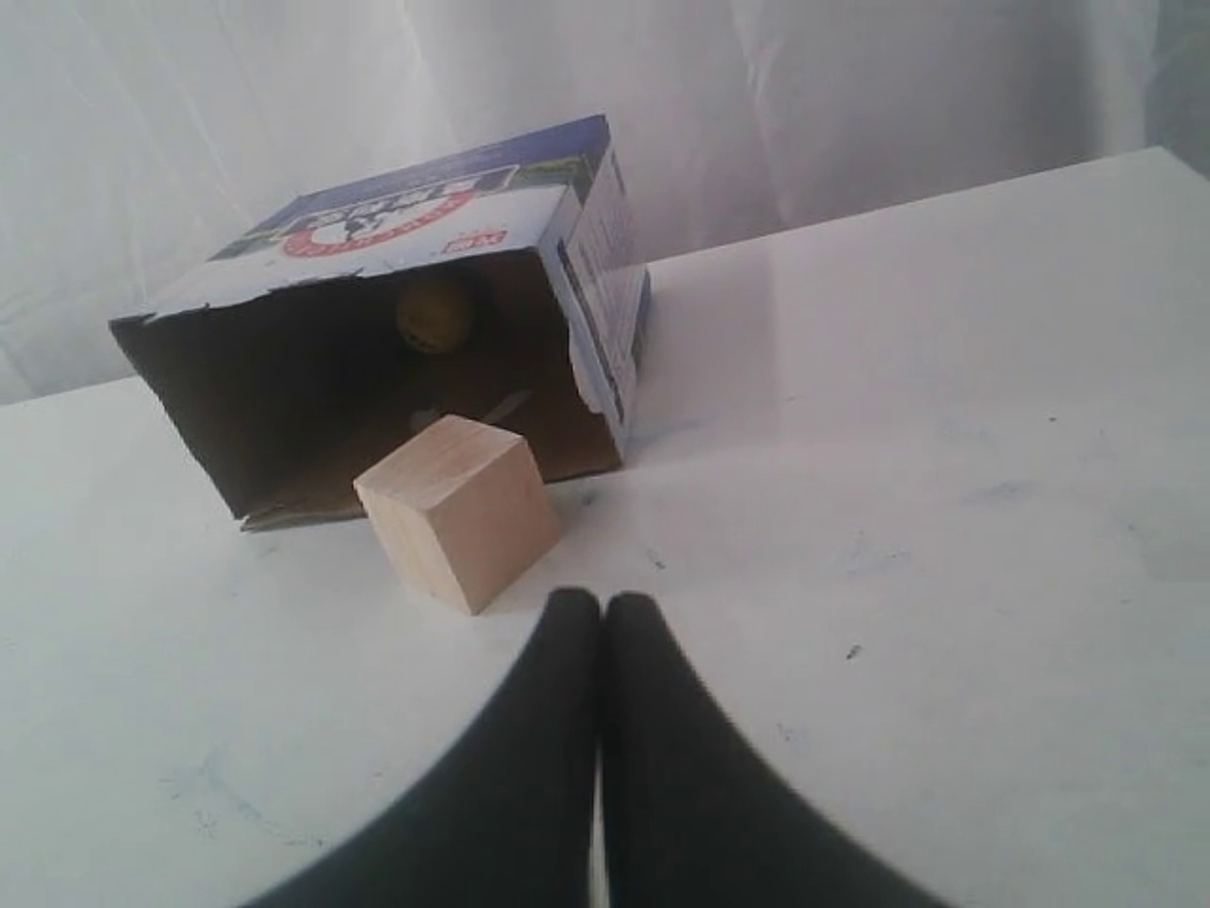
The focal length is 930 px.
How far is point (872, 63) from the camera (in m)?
0.724
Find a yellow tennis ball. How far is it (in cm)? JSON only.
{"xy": [435, 311], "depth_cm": 65.6}
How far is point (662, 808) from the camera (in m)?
0.071
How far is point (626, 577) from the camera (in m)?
0.416
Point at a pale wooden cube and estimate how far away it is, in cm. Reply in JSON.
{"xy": [456, 502], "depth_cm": 40.4}
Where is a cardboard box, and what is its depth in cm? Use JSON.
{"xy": [275, 358], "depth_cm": 57.9}
